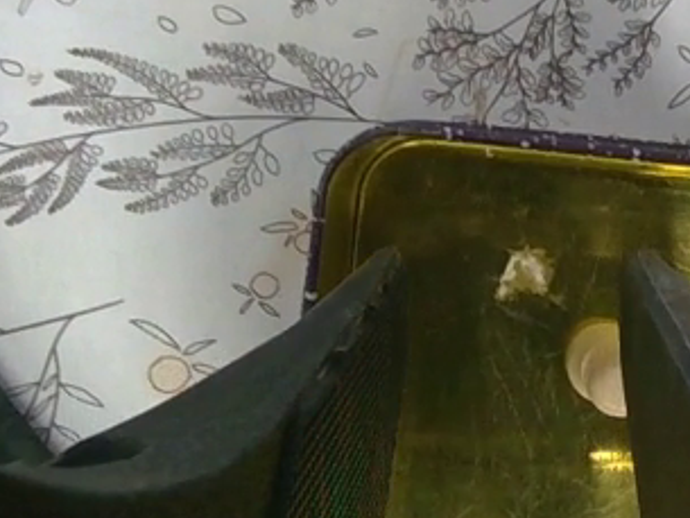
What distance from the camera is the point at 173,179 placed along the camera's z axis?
0.216 m

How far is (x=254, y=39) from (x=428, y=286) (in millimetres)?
64

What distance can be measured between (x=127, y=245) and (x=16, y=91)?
0.133 feet

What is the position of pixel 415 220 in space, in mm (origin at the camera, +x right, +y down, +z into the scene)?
(15, -8, 203)

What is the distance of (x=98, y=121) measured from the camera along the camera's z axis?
0.218 m

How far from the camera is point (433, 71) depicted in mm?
205

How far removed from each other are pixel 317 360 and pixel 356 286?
0.027m

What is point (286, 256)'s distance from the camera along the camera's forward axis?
0.214 meters

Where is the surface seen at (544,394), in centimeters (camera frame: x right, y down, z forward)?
(4.2, 2.8, 20.4)

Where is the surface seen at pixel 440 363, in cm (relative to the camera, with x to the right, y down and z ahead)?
(2.0, 2.1, 20.6)

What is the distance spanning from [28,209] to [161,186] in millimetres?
29

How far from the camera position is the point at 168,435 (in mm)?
84

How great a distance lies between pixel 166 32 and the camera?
0.214 meters

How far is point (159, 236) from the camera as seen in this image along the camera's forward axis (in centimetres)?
21.8

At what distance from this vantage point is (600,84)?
20.0cm

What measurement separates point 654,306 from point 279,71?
0.120 m

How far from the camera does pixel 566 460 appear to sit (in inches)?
8.05

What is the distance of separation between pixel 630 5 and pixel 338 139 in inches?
2.69
